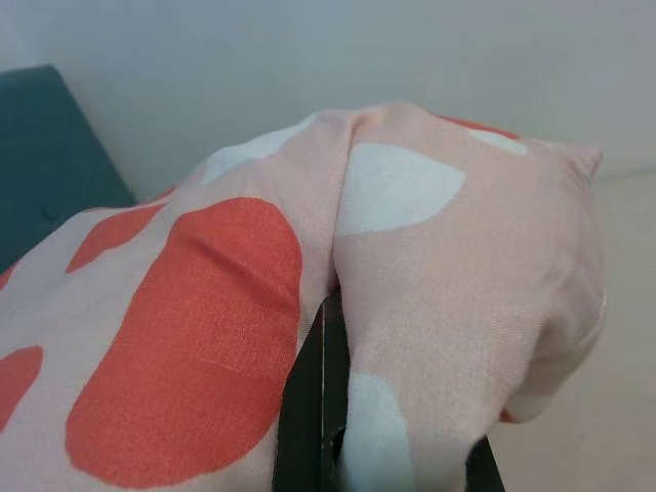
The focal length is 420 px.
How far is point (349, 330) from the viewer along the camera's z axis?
0.085m

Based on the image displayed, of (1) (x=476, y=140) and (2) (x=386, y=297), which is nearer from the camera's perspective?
(2) (x=386, y=297)

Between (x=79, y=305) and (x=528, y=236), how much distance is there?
11.1 cm

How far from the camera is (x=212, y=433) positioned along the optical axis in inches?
3.05

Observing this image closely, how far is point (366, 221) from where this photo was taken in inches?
3.98

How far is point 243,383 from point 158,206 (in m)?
0.076

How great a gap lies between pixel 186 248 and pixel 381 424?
0.067 metres

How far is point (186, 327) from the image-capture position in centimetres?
8.9

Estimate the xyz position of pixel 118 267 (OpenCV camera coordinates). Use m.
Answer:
(-0.060, 0.007, 0.113)

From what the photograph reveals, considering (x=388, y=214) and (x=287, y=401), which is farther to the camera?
(x=388, y=214)

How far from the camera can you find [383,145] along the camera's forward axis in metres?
0.118

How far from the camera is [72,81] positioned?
82.0cm

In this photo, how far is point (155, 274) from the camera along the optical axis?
0.102 metres

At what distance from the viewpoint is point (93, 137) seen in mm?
804

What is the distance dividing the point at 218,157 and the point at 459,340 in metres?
0.102

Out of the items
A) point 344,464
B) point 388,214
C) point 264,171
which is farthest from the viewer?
point 264,171

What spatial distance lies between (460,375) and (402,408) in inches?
0.42

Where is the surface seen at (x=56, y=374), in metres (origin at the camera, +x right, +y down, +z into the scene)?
(-0.060, 0.029, 0.088)

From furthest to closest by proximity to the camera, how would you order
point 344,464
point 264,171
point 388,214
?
point 264,171 > point 388,214 > point 344,464

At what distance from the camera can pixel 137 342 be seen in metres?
0.087

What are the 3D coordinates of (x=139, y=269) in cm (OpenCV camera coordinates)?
(-5.1, 0.7, 10.7)

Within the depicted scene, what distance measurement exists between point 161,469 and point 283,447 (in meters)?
0.023

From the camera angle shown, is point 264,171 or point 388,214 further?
point 264,171
